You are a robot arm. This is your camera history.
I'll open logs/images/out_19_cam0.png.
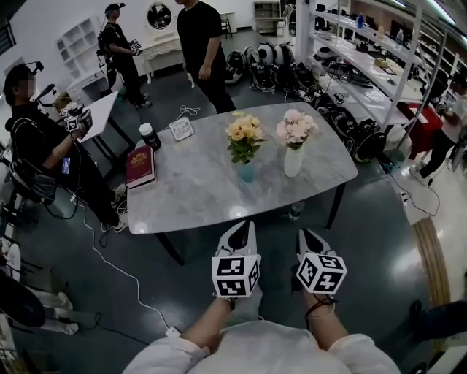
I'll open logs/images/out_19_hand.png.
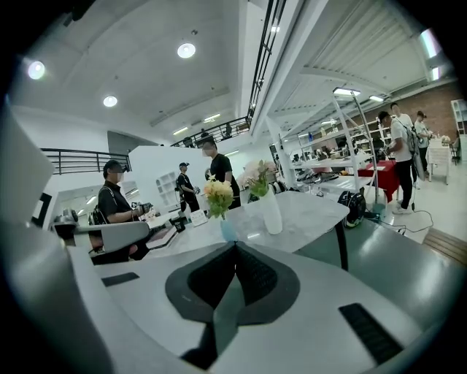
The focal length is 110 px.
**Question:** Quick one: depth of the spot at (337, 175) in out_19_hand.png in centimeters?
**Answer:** ~174 centimetres

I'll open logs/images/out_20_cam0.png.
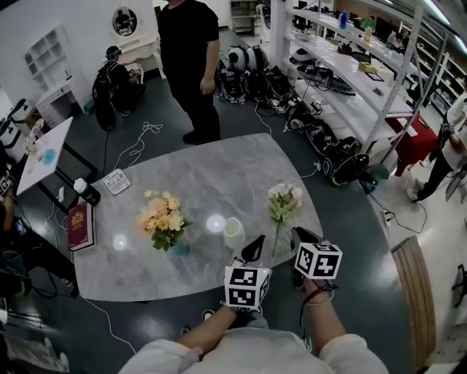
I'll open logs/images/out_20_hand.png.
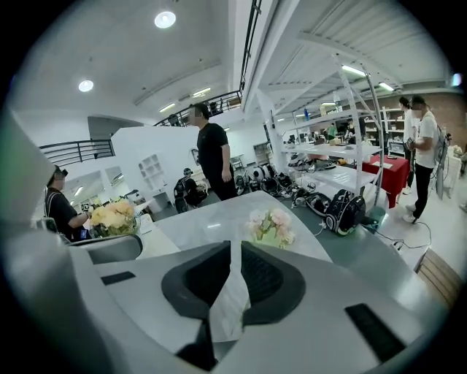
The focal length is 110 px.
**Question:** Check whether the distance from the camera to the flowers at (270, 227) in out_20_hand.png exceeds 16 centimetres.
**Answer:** yes

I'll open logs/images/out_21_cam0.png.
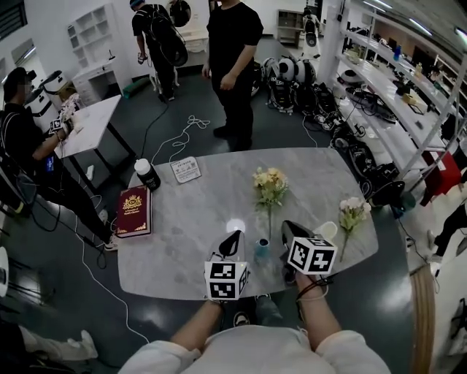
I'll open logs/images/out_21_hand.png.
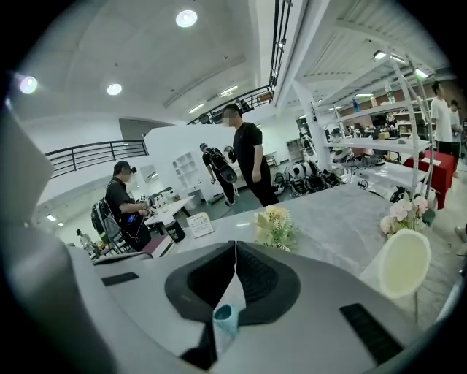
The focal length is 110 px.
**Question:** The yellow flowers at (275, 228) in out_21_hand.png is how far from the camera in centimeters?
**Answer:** ~29 centimetres

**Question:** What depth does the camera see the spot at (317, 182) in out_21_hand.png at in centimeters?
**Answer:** ~191 centimetres

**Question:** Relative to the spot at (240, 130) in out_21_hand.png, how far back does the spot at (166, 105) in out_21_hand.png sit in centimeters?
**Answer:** ~403 centimetres

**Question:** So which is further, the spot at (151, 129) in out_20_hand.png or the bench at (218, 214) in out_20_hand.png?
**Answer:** the spot at (151, 129) in out_20_hand.png

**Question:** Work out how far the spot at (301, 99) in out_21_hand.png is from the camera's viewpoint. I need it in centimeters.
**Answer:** ~185 centimetres

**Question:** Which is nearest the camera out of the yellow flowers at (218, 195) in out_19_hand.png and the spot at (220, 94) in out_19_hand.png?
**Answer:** the yellow flowers at (218, 195) in out_19_hand.png

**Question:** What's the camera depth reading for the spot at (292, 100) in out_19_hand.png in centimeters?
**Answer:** ~255 centimetres

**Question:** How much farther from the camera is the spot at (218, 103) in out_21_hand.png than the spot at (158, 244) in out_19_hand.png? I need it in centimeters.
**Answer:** 612 centimetres

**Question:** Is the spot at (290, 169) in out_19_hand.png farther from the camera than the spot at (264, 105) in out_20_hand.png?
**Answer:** yes

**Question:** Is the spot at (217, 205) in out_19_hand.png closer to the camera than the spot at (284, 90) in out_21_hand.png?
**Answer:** yes

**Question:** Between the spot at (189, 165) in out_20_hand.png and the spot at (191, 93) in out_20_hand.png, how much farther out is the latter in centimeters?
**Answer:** ~214 centimetres

